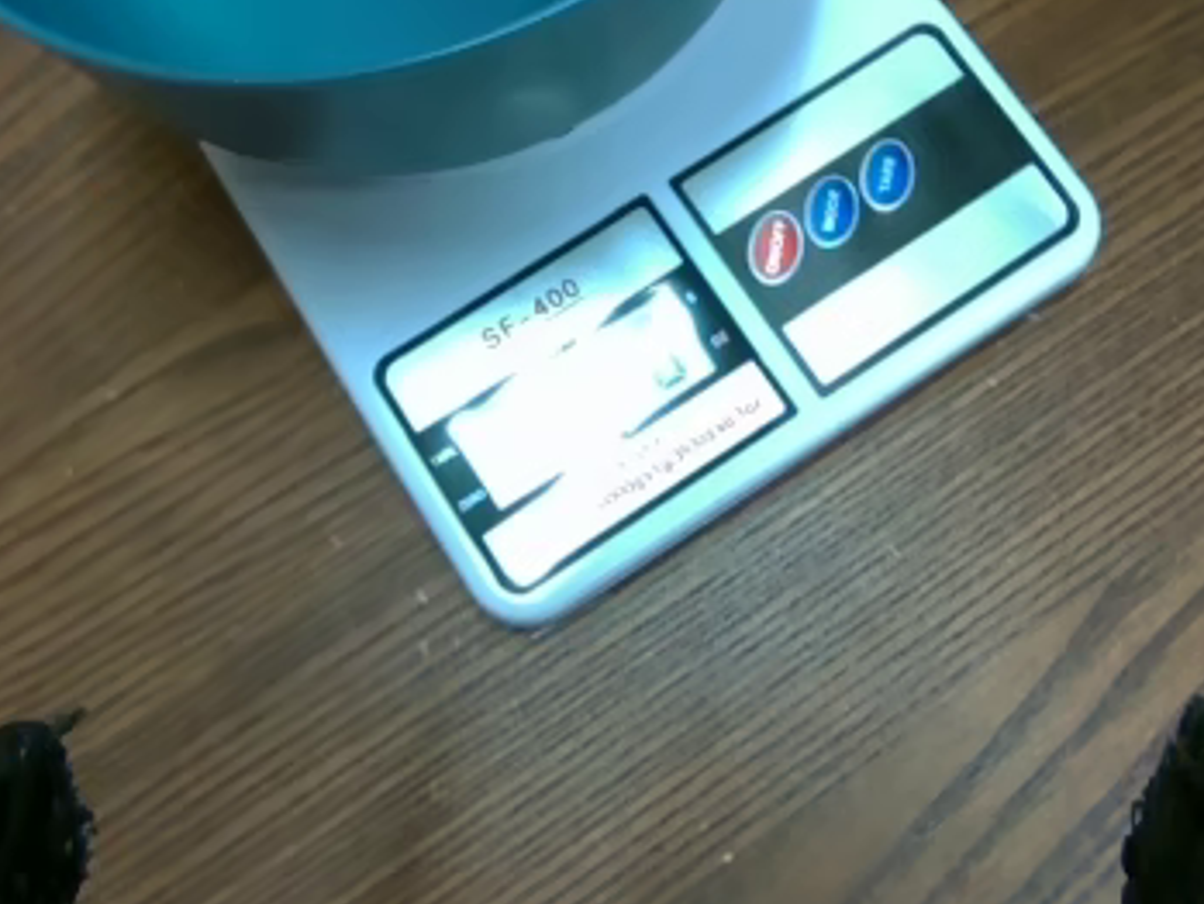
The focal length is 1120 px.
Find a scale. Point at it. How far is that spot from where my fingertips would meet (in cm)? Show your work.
Where the fingertips would meet: pixel (617, 790), depth ≈ 9.5 cm
Scale: pixel (619, 308), depth ≈ 23.1 cm
Ahead = object depth - fingertip depth = 23.1 - 9.5 = 13.6 cm
Right of the fingertips ≈ -0.1 cm
Down from the fingertips ≈ -5.1 cm
Total distance = √(ahead² + right² + down²) = √(13.6² + (-0.1)² + (-5.1)²) = 14.5 cm
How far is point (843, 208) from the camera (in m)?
0.23
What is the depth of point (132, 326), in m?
0.26
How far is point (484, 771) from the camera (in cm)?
22.3
